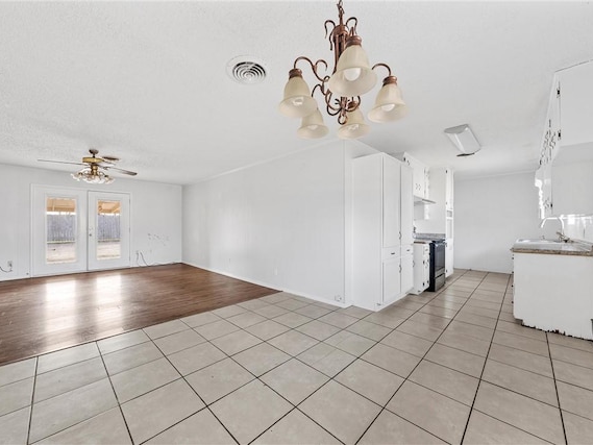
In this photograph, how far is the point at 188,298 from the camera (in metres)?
4.09

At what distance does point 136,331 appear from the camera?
109 inches

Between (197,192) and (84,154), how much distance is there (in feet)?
9.80

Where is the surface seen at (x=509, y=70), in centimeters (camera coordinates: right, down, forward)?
(173, -124, 211)

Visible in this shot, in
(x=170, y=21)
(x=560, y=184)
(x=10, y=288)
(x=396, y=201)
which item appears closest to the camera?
(x=170, y=21)

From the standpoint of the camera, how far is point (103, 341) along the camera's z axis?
2.54 metres

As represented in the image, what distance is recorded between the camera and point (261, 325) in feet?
9.81

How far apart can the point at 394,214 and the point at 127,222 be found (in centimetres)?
694

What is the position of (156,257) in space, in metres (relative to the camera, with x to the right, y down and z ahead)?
(-4.23, 1.07, 7.43)

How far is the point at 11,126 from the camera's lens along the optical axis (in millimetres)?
3123

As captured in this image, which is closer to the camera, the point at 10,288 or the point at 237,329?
the point at 237,329

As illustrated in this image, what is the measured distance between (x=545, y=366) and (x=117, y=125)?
515 centimetres

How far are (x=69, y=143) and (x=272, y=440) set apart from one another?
4748 mm

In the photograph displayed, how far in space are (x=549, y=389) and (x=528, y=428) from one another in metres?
0.61

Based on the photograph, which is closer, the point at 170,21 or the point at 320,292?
the point at 170,21

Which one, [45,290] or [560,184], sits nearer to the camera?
[560,184]

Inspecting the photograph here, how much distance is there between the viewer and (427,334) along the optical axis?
9.18 ft

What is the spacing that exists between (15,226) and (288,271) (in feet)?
19.9

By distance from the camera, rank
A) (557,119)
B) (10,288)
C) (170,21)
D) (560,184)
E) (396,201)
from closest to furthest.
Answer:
(170,21) → (557,119) → (560,184) → (396,201) → (10,288)

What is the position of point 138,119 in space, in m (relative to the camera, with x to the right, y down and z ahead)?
(-1.92, -1.25, 2.98)

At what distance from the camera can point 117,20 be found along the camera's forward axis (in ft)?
4.98

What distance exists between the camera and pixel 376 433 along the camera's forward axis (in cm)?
148

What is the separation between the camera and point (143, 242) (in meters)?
7.17
